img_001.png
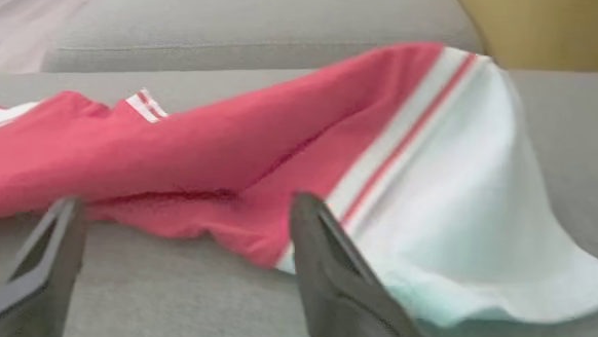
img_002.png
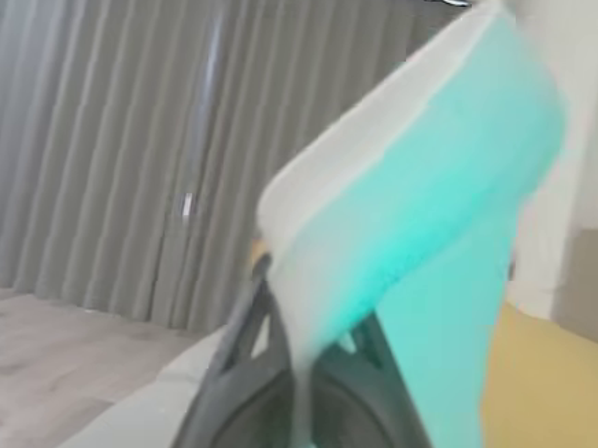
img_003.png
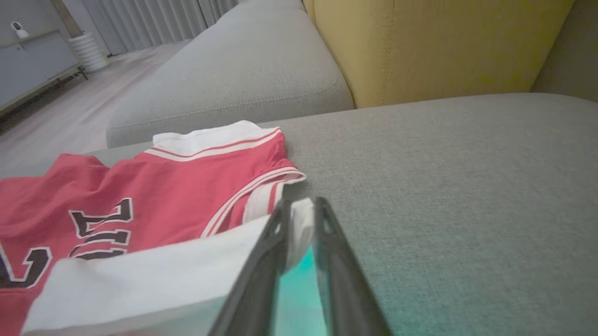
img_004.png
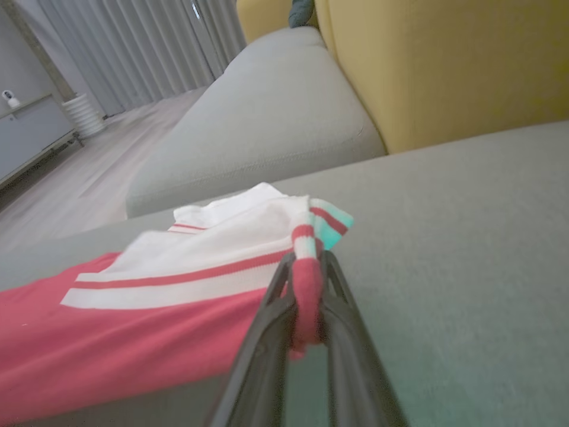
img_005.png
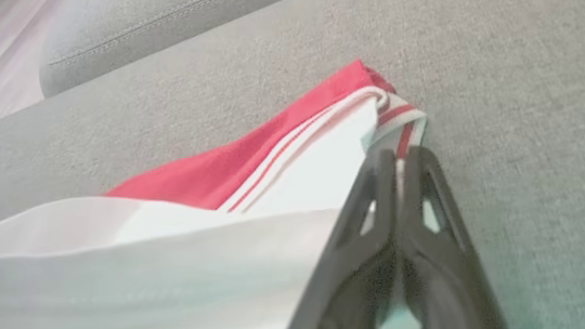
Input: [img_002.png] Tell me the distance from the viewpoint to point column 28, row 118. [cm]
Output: Roughly 387.3 cm.
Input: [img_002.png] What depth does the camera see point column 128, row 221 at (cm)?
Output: 381.0 cm from the camera.
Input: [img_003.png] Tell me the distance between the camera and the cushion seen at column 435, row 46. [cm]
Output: The depth is 33.8 cm.
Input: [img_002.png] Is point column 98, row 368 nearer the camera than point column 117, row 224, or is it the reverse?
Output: Point column 98, row 368 is in front.
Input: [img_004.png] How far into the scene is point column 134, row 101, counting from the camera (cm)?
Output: Looks like 375.2 cm.
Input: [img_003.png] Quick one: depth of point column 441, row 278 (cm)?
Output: 12.7 cm or so.
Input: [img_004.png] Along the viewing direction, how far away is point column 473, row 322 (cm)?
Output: The depth is 16.5 cm.
